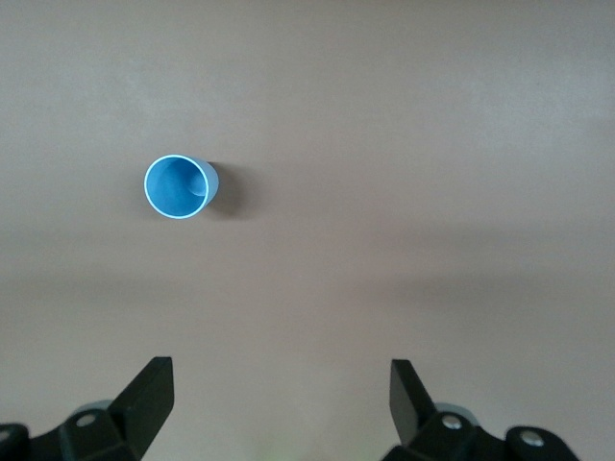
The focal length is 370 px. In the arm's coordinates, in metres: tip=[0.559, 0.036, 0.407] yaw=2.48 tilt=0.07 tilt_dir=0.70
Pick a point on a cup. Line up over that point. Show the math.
Cup: pixel (180, 182)
Where the gripper would land: (304, 221)
Offset right in the picture: about -0.176 m
Offset up in the picture: about 0.060 m
Picture right, in the arm's axes = (cos(yaw), sin(yaw)) = (cos(2.48), sin(2.48)) = (-0.789, 0.614)
Picture up, in the arm's axes = (-sin(yaw), cos(yaw)) = (-0.614, -0.789)
Move = offset right * picture right + offset up * picture up = -0.176 * (-0.789, 0.614) + 0.060 * (-0.614, -0.789) = (0.102, -0.155) m
New position = tip + move = (0.559, 0.036) + (0.102, -0.155) = (0.661, -0.119) m
Distance to move = sqrt(0.102^2 + (-0.155)^2) = 0.186 m
Lined up before the move (within 0.02 m)? 0.186 >= 0.02, so no
